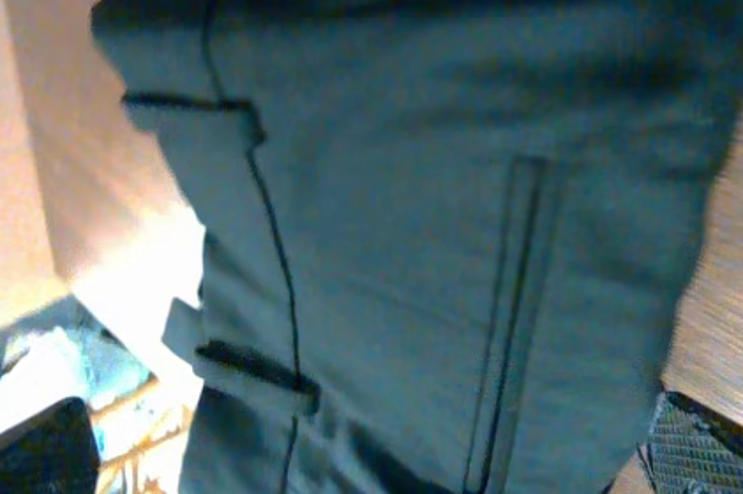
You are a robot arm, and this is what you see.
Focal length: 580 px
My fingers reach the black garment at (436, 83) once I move 0.014 metres to the right, 0.043 metres up and 0.061 metres forward.
